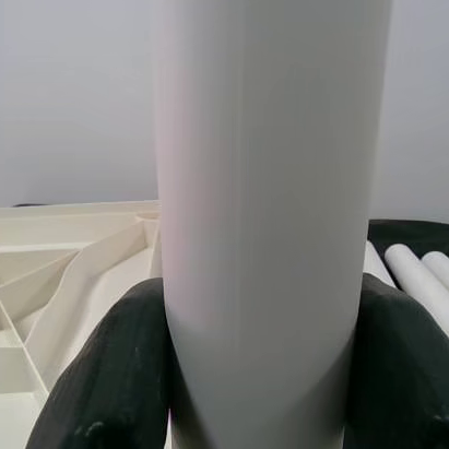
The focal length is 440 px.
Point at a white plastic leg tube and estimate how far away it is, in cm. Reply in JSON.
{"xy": [271, 80], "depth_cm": 5.7}
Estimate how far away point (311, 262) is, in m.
0.063
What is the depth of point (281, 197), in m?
0.060
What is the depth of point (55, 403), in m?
0.061
